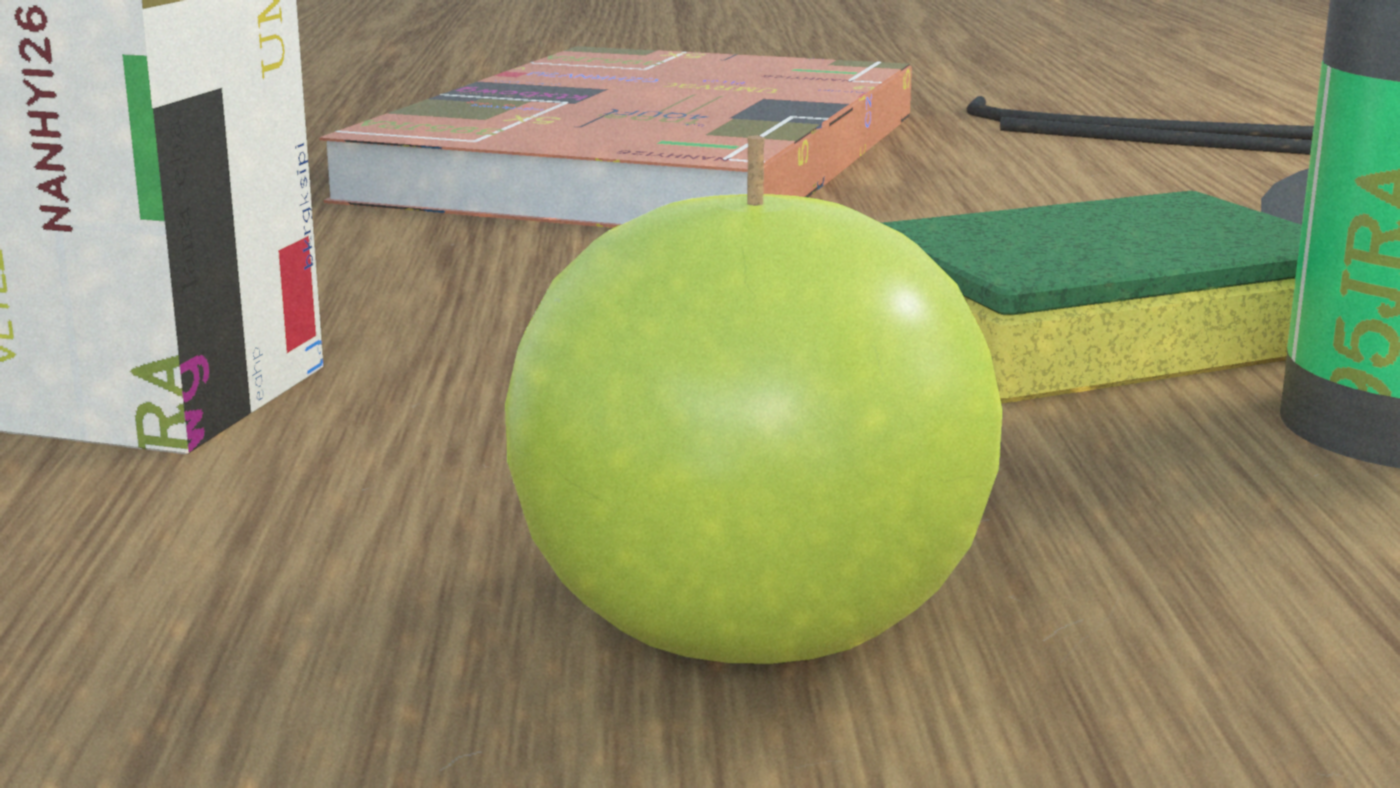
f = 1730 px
Determine whether the book seen at (618, 134) or the sponge seen at (1118, 288) is closer to the camera.
sponge
Could you estimate how far the point at (766, 321) is from the camera? [inches]
9.4
What is the true 3D distance from the book seen at (618, 134) to the sponge seen at (1118, 288)? [inches]
8.9
what depth is the point at (16, 179) at
[inches]
13.7
How far off is the point at (730, 460) from the point at (16, 179)? [inches]
7.4
distance camera the point at (730, 460)
[inches]
9.3
